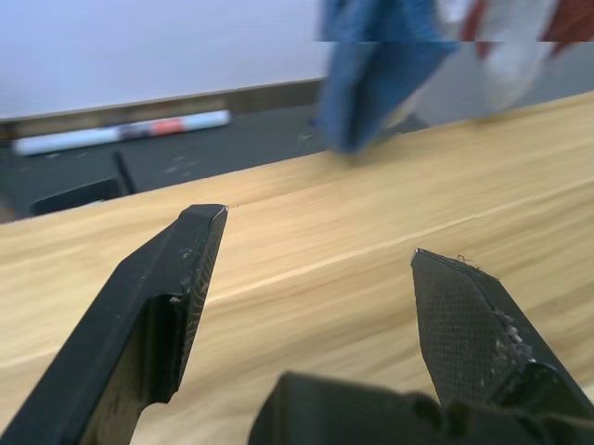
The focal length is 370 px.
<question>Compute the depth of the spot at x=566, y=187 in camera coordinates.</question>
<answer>27.6cm</answer>
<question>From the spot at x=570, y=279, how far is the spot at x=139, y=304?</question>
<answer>27.4cm</answer>
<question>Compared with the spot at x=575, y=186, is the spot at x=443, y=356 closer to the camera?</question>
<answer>Yes</answer>
